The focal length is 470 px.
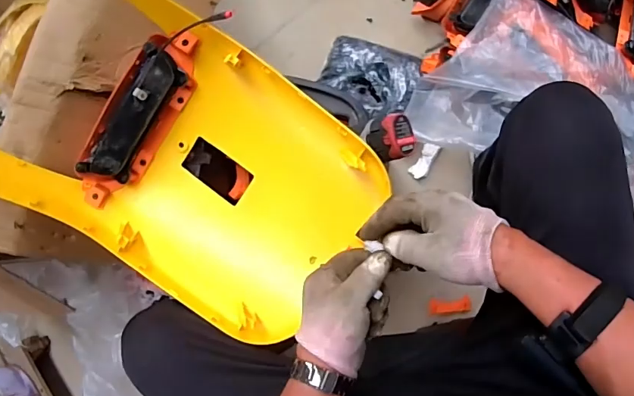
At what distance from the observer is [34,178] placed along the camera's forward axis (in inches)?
21.60

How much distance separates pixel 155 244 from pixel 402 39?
1.974 ft

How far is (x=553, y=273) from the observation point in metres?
0.328

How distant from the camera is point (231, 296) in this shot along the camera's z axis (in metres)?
0.564

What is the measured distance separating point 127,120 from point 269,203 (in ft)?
0.721

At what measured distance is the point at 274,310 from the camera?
21.99 inches

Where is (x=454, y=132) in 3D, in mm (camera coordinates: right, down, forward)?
(236, -117, 779)

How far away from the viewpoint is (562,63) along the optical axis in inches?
27.05

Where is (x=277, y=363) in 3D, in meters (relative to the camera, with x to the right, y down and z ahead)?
(-0.048, 0.192, 0.518)

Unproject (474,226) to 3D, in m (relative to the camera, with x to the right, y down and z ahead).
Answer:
(0.124, 0.021, 0.355)

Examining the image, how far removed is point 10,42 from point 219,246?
0.830 meters

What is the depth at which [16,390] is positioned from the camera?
102.0 cm

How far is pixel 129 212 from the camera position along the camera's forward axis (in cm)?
61.7

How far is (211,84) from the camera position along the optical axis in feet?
1.969

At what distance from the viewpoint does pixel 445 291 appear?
821 mm
